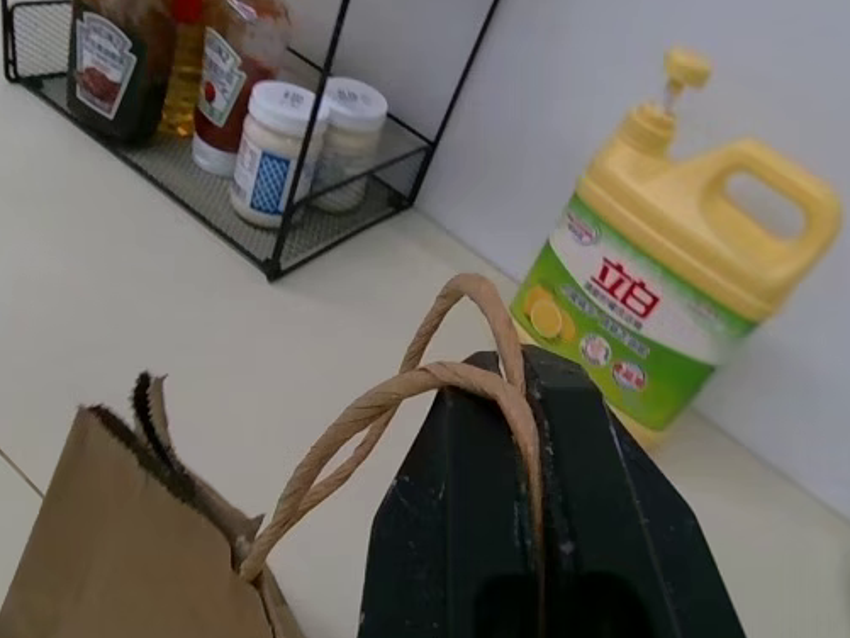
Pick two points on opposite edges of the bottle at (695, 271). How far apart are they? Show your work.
Physical span ≈ 14.0 cm
Edge pixels: (587, 173), (755, 326)
Span in pixels = √((755 - 587)² + (326 - 173)²) = 227 px
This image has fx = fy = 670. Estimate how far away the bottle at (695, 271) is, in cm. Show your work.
Depth = focal length · physical span / span in pixels = 670 · 14.0 / 227 = 41.3 cm
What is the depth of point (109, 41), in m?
0.492
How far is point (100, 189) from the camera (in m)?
0.500
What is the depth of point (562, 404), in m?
0.072
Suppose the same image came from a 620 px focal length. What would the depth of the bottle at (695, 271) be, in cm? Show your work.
Depth = focal length · physical span / span in pixels = 620 · 14.0 / 227 = 38.2 cm
